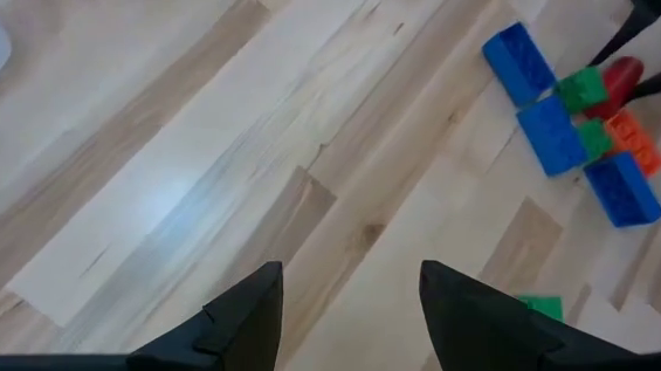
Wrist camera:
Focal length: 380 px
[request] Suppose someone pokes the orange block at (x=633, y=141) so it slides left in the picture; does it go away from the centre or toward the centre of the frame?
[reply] Toward the centre
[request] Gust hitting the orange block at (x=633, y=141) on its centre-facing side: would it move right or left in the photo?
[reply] Right
